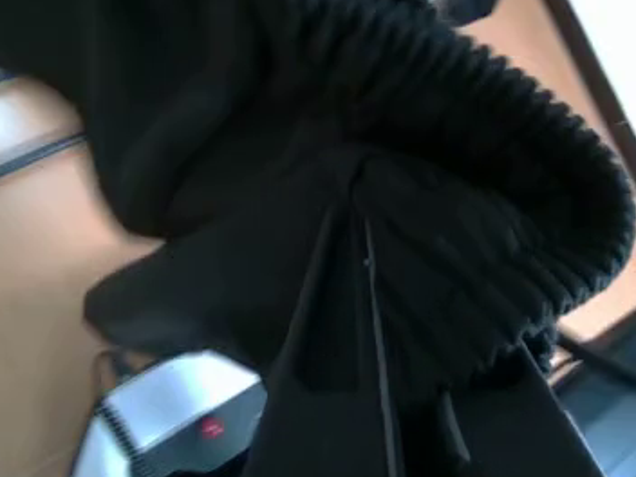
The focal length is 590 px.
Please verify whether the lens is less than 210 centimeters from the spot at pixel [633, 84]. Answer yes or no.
yes
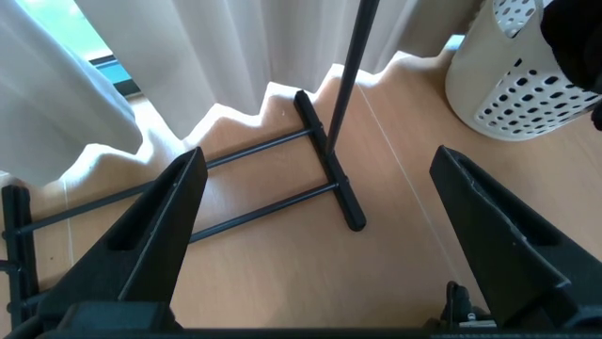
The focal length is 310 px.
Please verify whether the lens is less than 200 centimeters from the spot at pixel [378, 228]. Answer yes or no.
yes
